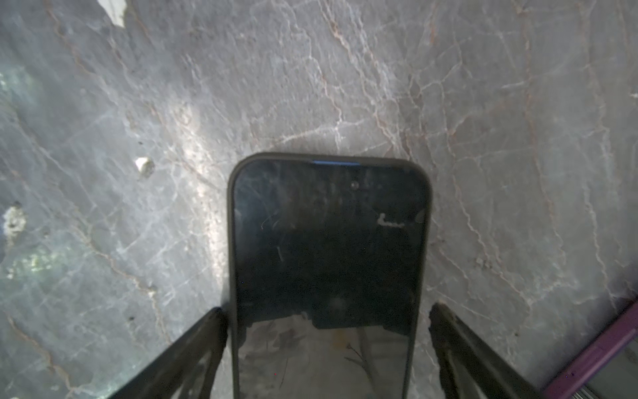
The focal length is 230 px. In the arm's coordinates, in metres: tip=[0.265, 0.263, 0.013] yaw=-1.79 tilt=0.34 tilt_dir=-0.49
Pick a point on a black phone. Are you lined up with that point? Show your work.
Black phone: at (329, 219)
Spot straight below the gripper: (324, 320)
Offset right in the image ~ 0.002 m
Offset up in the image ~ 0.041 m
Image right, in the arm's axes = (cos(yaw), sin(yaw)) = (cos(-1.79), sin(-1.79)) = (-0.217, -0.976)
Image up, in the arm's axes = (-sin(yaw), cos(yaw)) = (0.976, -0.217)
Move = offset right * image right + offset up * image up = 0.002 * (-0.217, -0.976) + 0.041 * (0.976, -0.217) = (0.040, -0.011) m
Goal = tip + move = (0.265, 0.263) + (0.040, -0.011) = (0.305, 0.252) m
Distance to move = sqrt(0.040**2 + (-0.011)**2) = 0.041 m
Lined up (within 0.02 m)? 0.041 >= 0.02, so no
